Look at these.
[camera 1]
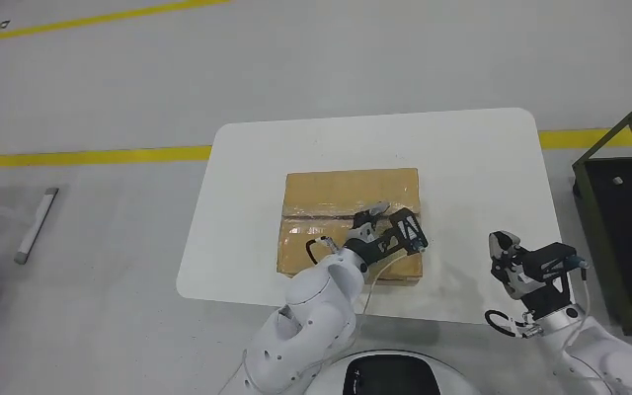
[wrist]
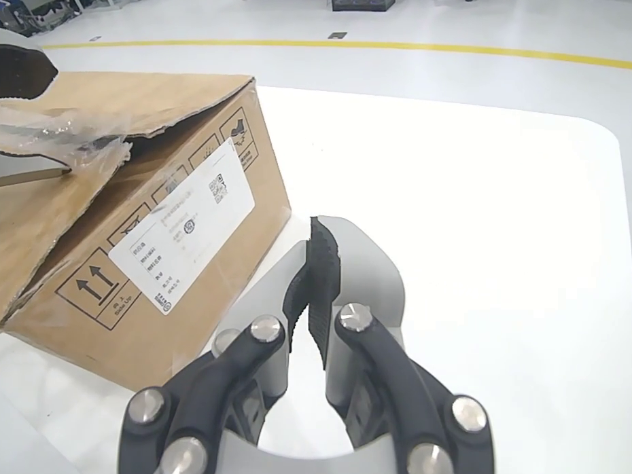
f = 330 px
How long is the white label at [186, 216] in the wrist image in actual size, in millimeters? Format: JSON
{"estimate_mm": 127}

